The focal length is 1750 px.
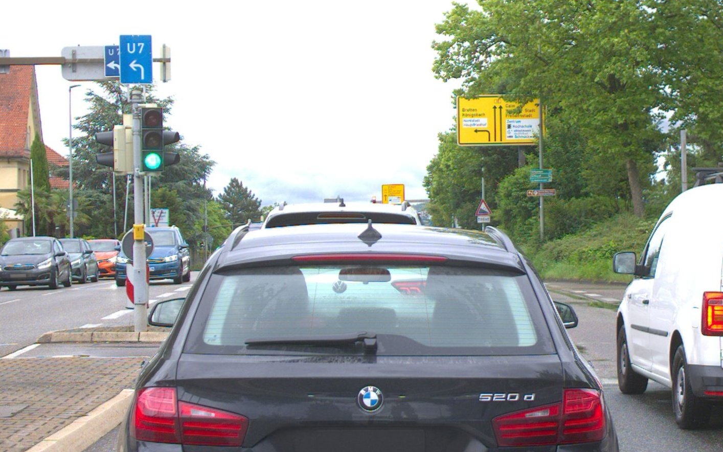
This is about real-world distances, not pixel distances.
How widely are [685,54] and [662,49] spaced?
2.60 ft

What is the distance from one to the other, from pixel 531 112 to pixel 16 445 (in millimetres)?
60330

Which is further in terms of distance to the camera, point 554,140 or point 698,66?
point 554,140

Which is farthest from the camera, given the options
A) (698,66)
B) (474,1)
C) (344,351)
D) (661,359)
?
(474,1)

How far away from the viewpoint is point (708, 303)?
12250mm

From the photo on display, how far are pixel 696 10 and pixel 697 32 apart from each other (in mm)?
680

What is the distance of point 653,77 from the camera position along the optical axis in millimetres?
51955

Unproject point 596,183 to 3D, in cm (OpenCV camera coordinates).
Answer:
(869, -155, 6449)

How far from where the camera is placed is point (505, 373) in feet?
18.7

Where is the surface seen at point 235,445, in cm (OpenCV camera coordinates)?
(-41, 70, 568)

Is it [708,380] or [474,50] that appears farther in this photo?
[474,50]

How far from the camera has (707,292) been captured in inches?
486

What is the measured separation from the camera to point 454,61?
5886cm

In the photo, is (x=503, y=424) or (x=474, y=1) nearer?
(x=503, y=424)

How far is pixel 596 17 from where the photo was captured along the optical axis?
52462 mm

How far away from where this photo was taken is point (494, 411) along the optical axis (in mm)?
5542

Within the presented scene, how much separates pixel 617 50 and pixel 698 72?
2.59 meters

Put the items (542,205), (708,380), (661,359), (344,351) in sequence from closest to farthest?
(344,351)
(708,380)
(661,359)
(542,205)

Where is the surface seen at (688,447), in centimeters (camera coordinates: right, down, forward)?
(222, 149, 1186)

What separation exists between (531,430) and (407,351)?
34.6 inches

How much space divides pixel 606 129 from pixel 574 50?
11.2 ft

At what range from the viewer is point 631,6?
51901mm

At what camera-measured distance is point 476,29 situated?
56519mm
